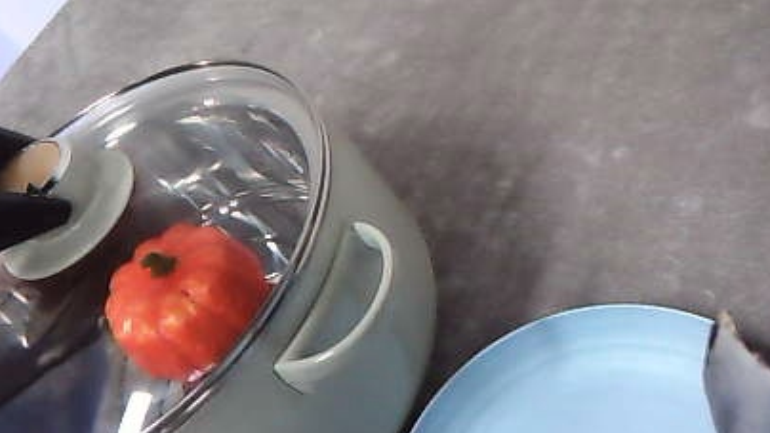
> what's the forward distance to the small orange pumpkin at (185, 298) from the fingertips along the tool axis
Roughly 25.1 cm ahead of the tips.
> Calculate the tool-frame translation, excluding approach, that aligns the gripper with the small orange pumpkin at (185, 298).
It's 10.7 cm to the left and 13.2 cm down in the gripper's frame.
